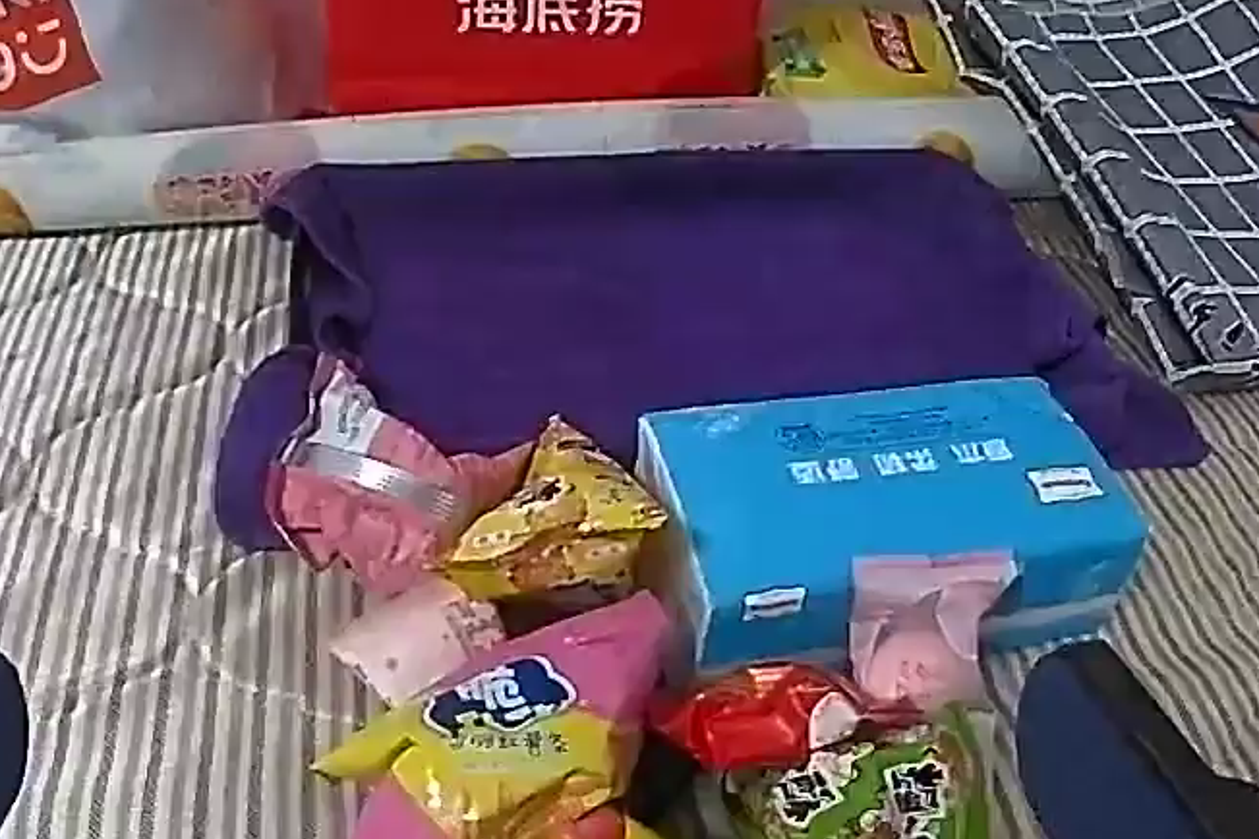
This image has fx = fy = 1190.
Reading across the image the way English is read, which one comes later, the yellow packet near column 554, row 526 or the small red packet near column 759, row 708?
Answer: the small red packet
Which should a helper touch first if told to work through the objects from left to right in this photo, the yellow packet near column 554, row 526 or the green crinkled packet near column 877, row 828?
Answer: the yellow packet
